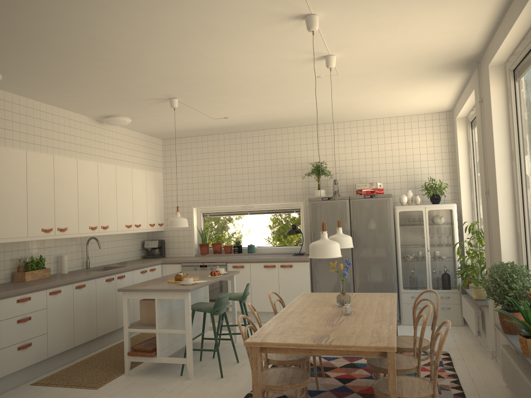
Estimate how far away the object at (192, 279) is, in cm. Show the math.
Edge pixels: (167, 281), (199, 280)
Real size ≈ 33.8 cm
Apparent size = √((199 − 167)² + (281 − 280)²) = 32 px
Focal length ≈ 460 px
Distance from the camera = focal length × real size / apparent size = 460 × 33.8 / 32 = 485.9 cm
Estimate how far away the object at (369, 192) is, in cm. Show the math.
Edge pixels: (356, 192), (383, 191)
Real size ≈ 38.9 cm
Apparent size = √((383 − 356)² + (192 − 191)²) = 27 px
Distance from the camera = focal length × real size / apparent size = 460 × 38.9 / 27 = 662.7 cm
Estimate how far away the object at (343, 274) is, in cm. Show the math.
Edge pixels: (344, 258), (346, 307)
Real size ≈ 39.8 cm
Apparent size = √((346 − 344)² + (307 − 258)²) = 49 px
Distance from the camera = focal length × real size / apparent size = 460 × 39.8 / 49 = 373.6 cm
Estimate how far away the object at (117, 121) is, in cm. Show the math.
Edge pixels: (103, 120), (131, 120)
Real size ≈ 36.9 cm
Apparent size = 131 − 103 = 28 px
Distance from the camera = focal length × real size / apparent size = 460 × 36.9 / 28 = 606.2 cm
